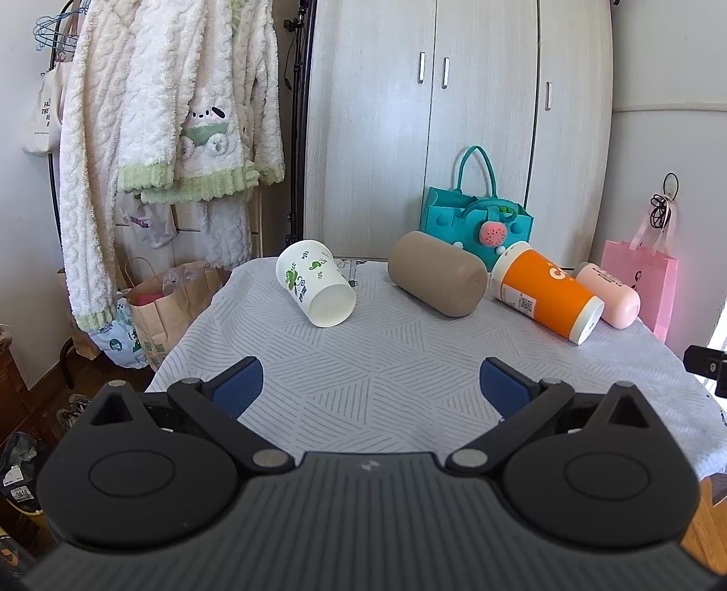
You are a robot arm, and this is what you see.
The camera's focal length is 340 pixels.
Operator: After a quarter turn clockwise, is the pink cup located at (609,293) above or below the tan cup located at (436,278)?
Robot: Below.
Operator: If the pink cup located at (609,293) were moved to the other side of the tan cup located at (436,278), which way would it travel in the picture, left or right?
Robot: Left.
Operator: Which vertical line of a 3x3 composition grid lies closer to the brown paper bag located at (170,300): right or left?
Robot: Left.
